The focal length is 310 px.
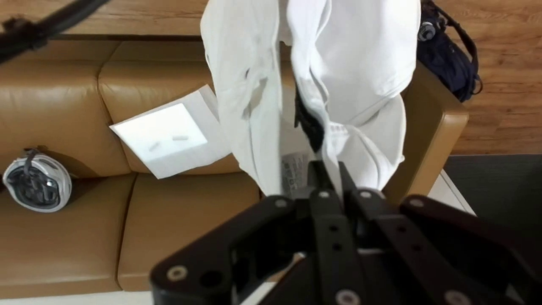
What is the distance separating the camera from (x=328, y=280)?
74 mm

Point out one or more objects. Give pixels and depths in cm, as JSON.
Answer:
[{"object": "helmet", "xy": [38, 182], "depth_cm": 105.9}, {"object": "white sheet", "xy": [165, 131], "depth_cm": 113.2}]

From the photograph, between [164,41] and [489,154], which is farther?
[489,154]

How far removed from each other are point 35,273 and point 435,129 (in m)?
1.375

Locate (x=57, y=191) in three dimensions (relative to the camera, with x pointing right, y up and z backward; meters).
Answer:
(-0.744, -0.133, -1.076)

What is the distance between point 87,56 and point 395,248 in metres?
1.257

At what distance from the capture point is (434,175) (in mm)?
1044

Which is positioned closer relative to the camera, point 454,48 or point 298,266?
point 298,266

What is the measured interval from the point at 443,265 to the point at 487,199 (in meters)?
2.198

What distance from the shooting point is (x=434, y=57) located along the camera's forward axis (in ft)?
4.019

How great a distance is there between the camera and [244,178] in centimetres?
133.8

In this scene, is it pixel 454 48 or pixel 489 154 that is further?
pixel 489 154

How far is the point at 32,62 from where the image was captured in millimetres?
1033

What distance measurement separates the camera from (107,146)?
44.76 inches

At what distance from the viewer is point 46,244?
106.3 cm

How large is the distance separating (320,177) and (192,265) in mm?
79

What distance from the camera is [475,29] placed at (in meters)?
1.508

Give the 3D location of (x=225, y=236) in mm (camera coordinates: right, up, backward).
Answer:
(-16, -27, -101)
